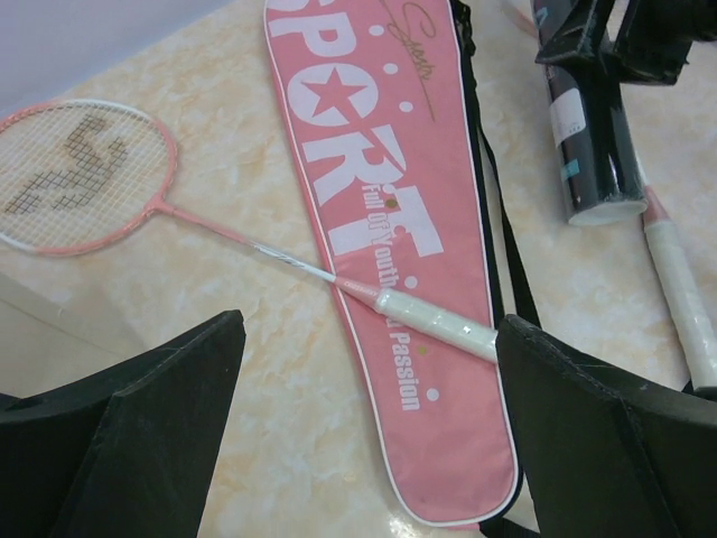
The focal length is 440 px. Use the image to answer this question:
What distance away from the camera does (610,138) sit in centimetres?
38.8

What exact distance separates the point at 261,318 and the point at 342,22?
0.39 metres

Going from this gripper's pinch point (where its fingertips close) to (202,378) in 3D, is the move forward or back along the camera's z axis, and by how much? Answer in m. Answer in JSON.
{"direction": "back", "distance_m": 0.035}

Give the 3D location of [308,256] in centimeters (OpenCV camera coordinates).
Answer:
(-5.5, -1.3, 43.1)

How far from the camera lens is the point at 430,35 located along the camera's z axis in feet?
1.75

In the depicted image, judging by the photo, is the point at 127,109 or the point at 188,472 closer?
the point at 188,472

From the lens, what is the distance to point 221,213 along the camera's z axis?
45.3 cm

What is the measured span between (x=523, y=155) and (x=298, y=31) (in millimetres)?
312

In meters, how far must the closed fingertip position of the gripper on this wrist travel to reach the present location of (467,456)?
0.24

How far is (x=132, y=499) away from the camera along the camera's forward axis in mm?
82

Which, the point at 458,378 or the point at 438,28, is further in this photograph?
the point at 438,28

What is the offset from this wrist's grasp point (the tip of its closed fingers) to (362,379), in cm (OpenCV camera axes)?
(-0.3, 7.4, 22.4)

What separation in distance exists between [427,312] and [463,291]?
47 mm

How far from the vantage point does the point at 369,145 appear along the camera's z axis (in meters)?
0.47

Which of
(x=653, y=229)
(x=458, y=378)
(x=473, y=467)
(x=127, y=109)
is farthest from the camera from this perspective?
(x=127, y=109)

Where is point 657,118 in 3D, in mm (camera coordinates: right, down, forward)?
(338, -174, 499)

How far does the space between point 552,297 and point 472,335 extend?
100 millimetres

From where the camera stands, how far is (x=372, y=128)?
0.48m

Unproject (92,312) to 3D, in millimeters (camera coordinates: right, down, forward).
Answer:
(-256, 40, 409)

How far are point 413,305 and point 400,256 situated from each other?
58 millimetres

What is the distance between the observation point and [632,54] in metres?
0.36

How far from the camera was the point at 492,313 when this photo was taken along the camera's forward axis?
0.39 meters

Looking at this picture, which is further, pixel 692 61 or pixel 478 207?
pixel 692 61

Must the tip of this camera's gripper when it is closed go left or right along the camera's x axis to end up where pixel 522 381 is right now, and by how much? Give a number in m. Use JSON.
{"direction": "right", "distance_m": 0.044}

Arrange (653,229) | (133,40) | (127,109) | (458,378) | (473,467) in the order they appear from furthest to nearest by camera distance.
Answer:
(133,40), (127,109), (653,229), (458,378), (473,467)

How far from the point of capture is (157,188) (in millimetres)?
467

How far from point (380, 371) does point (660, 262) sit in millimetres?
286
